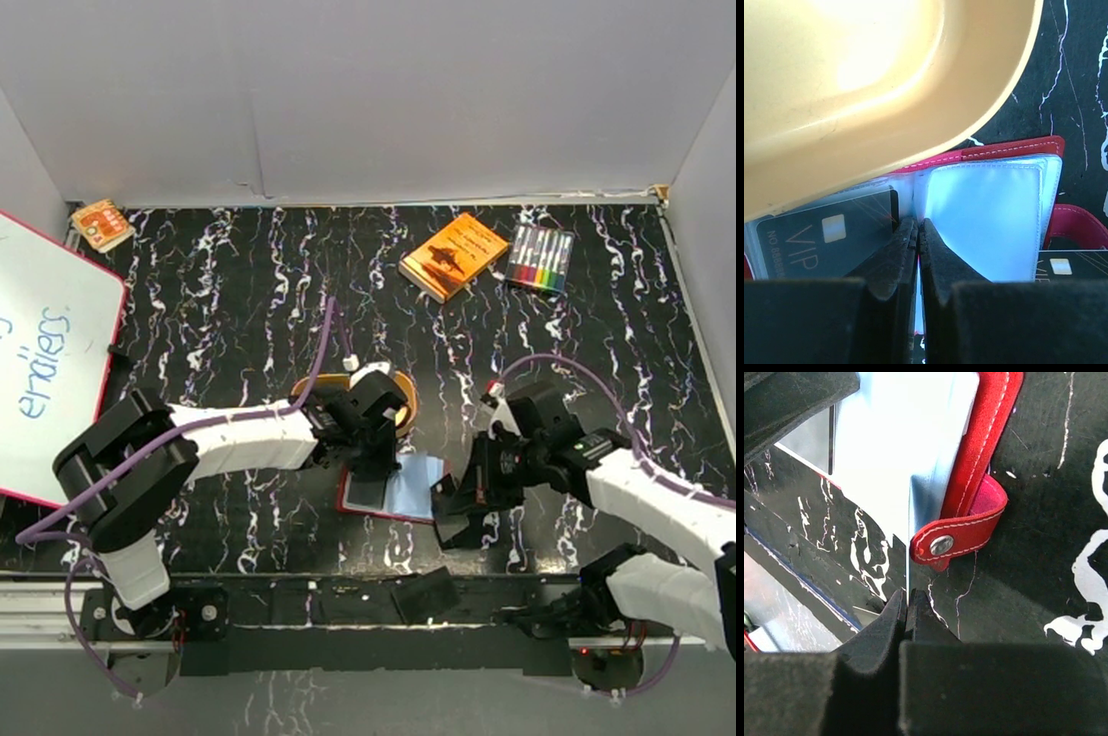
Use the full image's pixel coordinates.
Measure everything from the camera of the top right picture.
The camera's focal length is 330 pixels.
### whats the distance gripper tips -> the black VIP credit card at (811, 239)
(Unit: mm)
Estimated at 48 mm.

